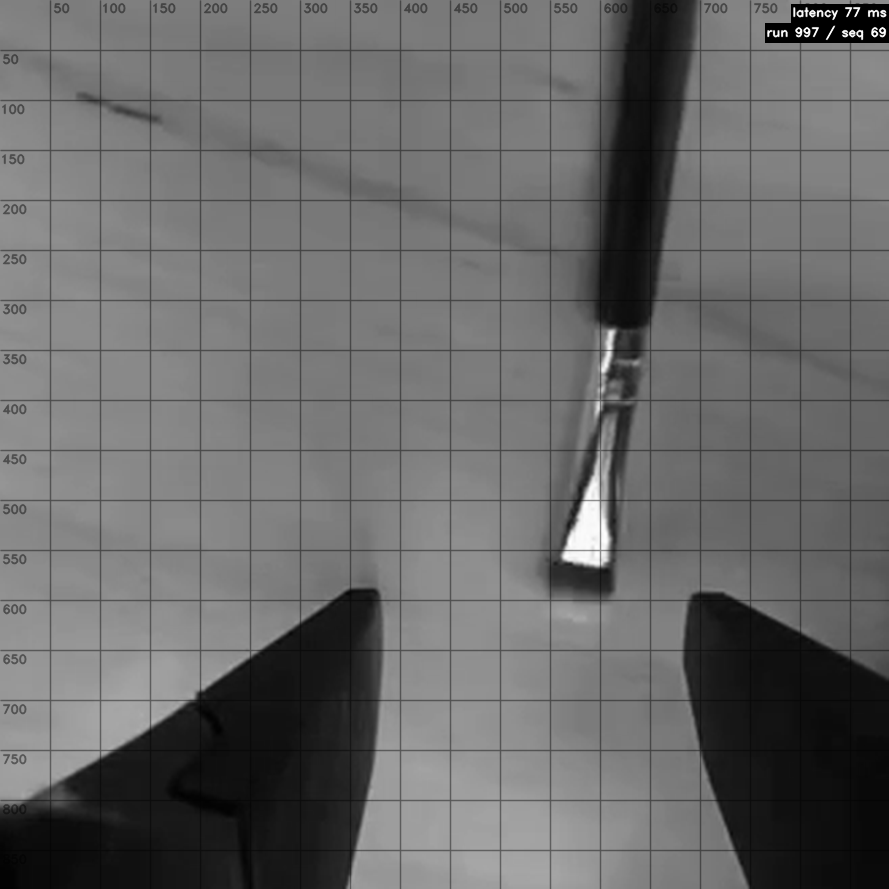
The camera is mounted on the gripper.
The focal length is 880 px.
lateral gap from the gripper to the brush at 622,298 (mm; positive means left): -8
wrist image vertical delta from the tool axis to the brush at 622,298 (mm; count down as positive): -40
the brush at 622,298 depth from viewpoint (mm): 98
